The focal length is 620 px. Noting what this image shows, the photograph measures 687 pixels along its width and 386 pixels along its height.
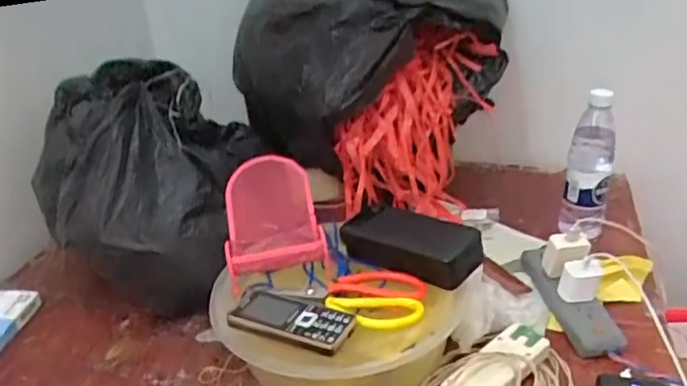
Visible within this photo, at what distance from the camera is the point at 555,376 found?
0.662 meters

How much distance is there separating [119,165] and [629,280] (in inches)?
26.29

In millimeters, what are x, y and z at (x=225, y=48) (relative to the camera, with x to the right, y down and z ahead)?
(-192, -236, 1013)

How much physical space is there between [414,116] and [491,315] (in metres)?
0.317

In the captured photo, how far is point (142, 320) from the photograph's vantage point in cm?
78.4

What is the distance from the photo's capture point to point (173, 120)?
82.6cm

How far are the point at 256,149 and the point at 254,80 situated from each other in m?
0.154

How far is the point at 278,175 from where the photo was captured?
755 mm

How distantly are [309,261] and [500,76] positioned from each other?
38.3 centimetres

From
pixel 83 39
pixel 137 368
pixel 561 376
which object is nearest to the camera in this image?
pixel 561 376

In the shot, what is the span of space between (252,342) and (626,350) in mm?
412

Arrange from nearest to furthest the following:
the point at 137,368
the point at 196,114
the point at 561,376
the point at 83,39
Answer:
the point at 561,376, the point at 137,368, the point at 196,114, the point at 83,39

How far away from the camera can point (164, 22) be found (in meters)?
1.115

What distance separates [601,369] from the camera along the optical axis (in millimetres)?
671

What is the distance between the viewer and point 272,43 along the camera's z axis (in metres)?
0.833

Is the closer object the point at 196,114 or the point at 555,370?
the point at 555,370

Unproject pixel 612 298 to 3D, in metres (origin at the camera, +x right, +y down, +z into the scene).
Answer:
(0.338, 0.132, 0.779)

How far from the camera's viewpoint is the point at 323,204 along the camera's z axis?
36.47 inches

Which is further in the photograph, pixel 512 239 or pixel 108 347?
pixel 512 239

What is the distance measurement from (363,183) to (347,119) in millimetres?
99

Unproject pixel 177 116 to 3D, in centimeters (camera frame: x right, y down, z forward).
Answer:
(-22.1, -10.1, 82.7)

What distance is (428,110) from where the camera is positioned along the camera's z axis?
898 mm

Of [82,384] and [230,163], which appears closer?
[82,384]
